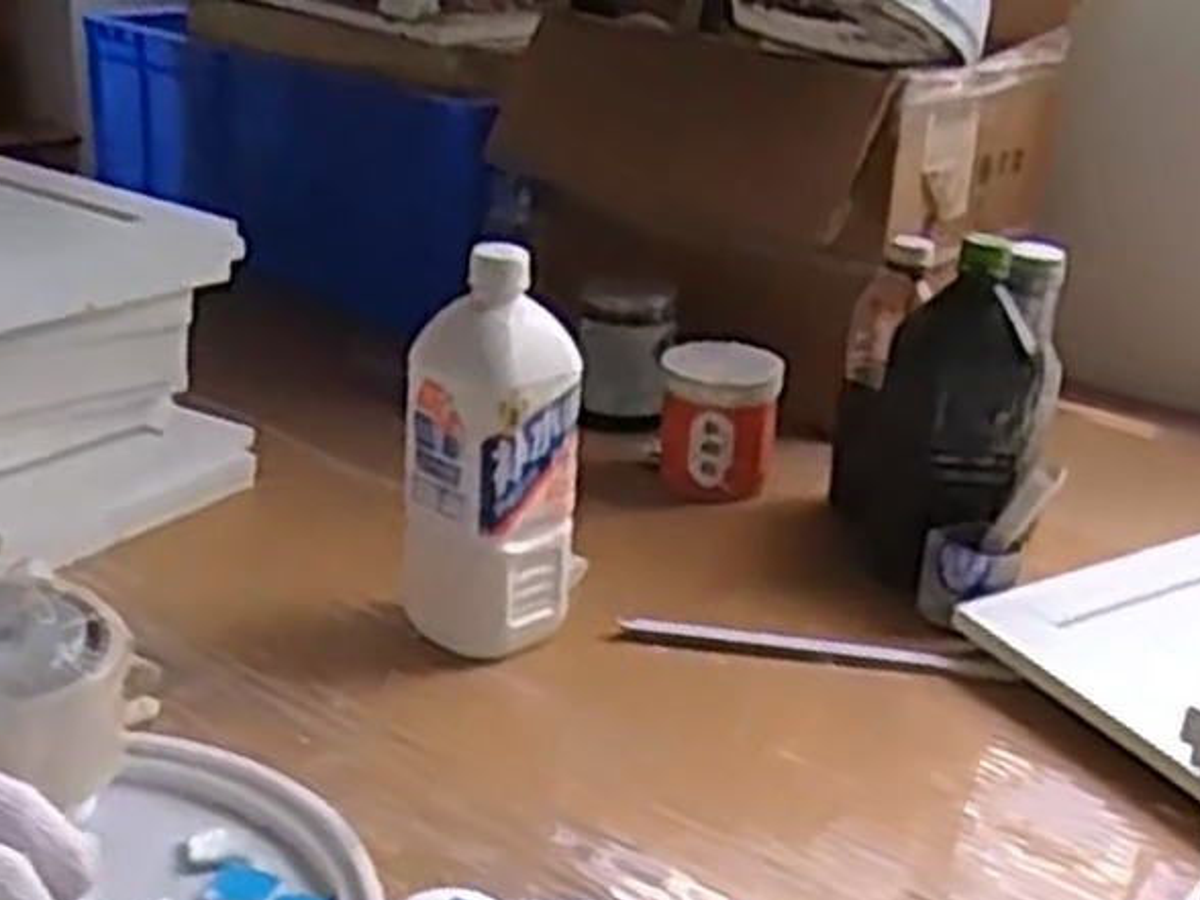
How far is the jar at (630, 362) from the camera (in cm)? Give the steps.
Endpoints: (626, 277), (626, 430)
True size ≈ 11.4 cm
Size in pixels = 430 − 277 = 153 px
Focal length ≈ 1600 px
Depth = focal length × true size / size in pixels = 1600 × 11.4 / 153 = 119.2 cm
